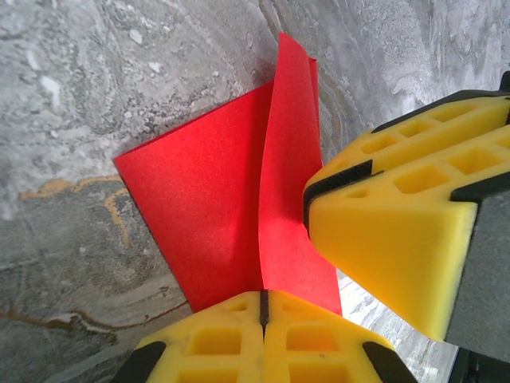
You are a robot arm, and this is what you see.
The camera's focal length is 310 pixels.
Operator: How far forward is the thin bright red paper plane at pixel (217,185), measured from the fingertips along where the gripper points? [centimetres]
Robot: 0.6 cm
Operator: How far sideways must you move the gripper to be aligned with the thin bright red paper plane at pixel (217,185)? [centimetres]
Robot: 1.2 cm left
